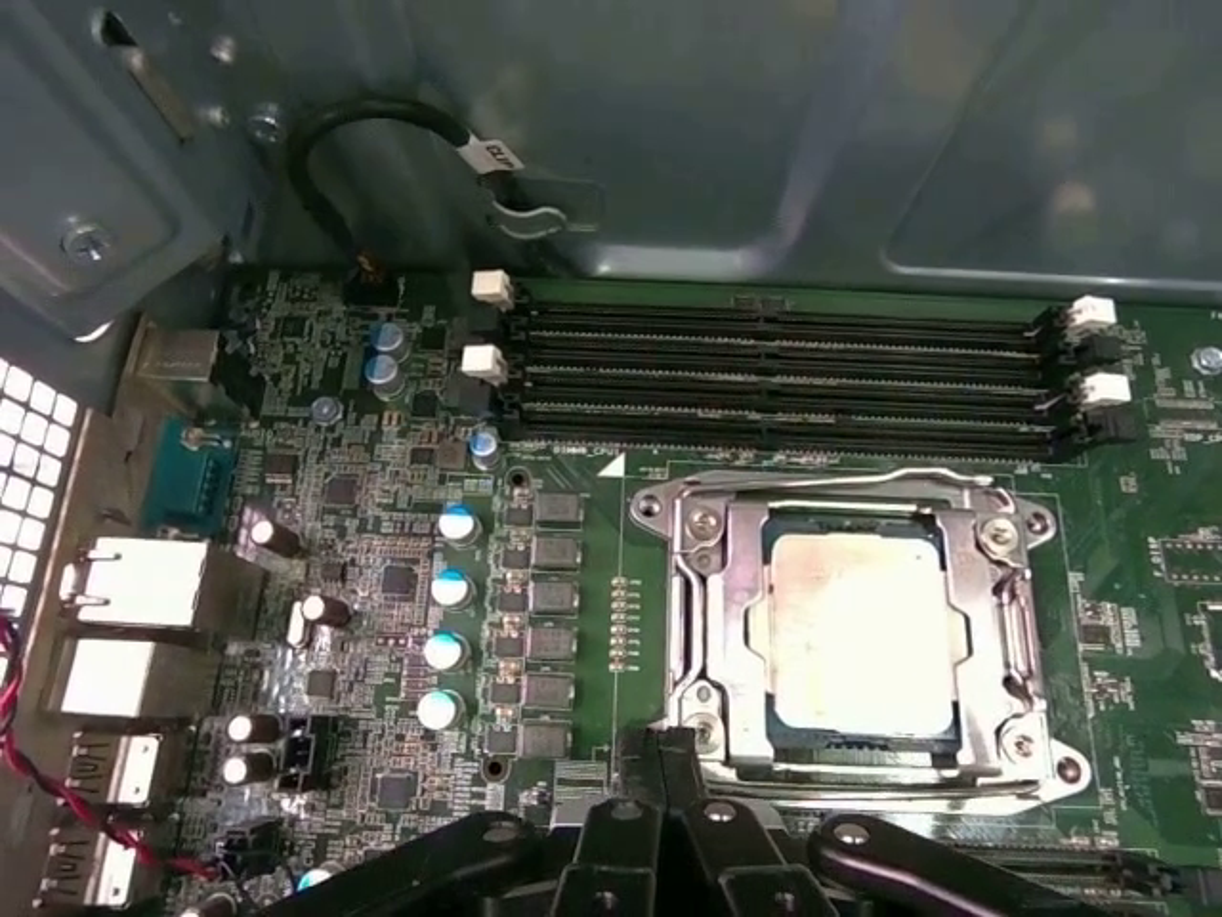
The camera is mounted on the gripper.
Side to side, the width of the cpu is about 4.5 cm.
